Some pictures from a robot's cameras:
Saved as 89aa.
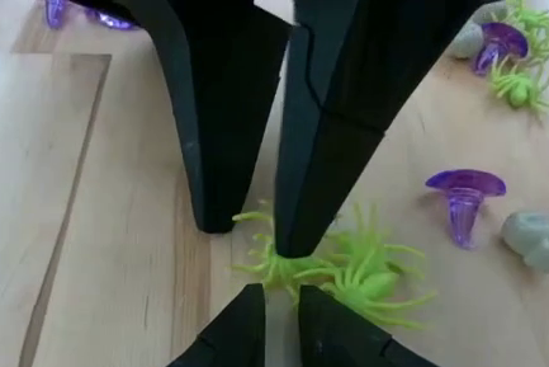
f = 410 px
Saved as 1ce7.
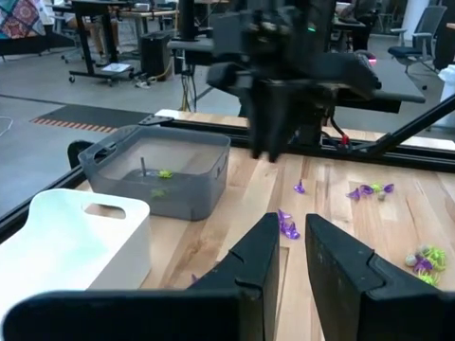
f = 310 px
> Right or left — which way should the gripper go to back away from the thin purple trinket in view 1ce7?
left
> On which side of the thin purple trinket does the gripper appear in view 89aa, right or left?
left
